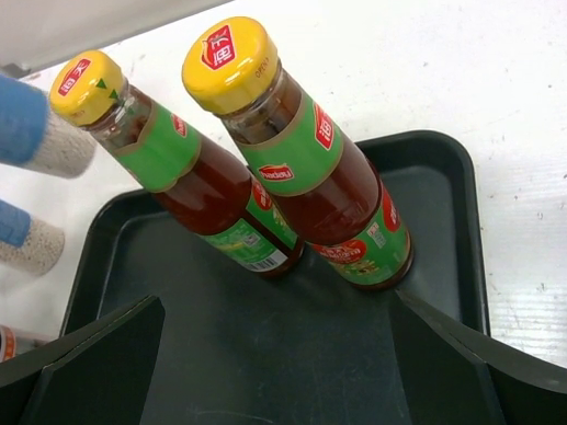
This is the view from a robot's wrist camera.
how far from the yellow-capped sauce bottle at (x=329, y=194) are the gripper tips right now
[millimetres] Answer: 63mm from the fingertips.
